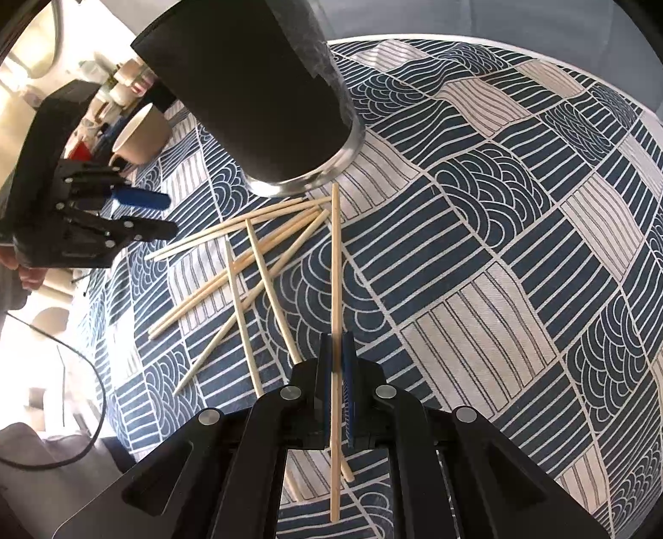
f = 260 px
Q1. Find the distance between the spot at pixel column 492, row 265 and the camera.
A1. 0.135 meters

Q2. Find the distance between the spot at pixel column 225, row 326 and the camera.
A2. 0.176 meters

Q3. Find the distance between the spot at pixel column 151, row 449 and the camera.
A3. 0.163 meters

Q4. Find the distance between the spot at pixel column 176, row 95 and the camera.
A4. 0.118 meters

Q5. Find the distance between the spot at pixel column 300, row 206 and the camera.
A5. 0.190 meters

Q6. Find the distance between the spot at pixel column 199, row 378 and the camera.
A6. 0.172 meters

